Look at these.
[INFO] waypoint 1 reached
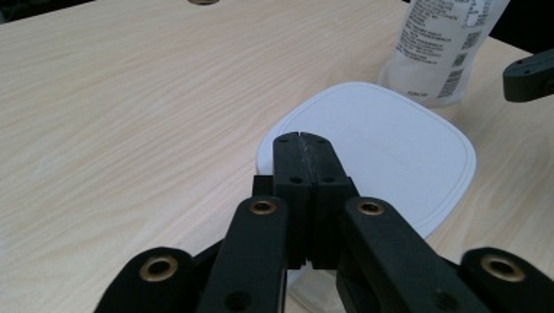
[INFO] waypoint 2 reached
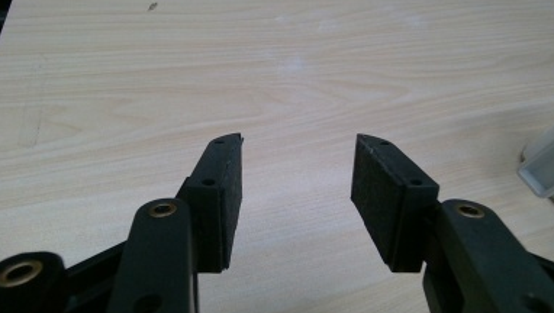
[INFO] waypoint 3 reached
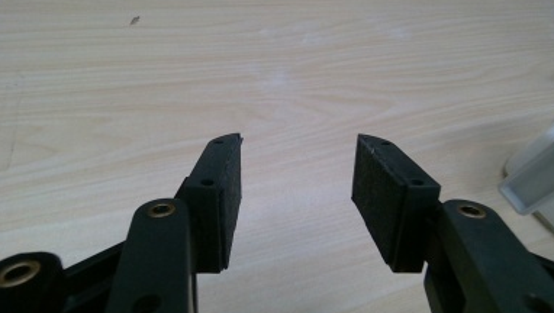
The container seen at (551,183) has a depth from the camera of 16.0 centimetres.
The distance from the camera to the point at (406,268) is 8.6 centimetres.
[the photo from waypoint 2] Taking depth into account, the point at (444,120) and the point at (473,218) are 19.6 centimetres apart.
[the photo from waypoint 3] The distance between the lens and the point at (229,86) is 24.6 centimetres.
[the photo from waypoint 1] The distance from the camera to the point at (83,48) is 36.7 centimetres.
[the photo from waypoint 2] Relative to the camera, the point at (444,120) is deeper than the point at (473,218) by 17.2 centimetres.
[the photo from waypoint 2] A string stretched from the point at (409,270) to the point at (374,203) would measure 2.1 centimetres.
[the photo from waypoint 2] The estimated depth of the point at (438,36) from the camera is 32.3 centimetres.
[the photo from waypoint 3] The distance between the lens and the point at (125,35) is 26.8 centimetres.
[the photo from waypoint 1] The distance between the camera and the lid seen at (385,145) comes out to 12.2 centimetres.
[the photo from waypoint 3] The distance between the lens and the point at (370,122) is 24.3 centimetres.
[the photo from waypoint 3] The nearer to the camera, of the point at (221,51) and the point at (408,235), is the point at (408,235).
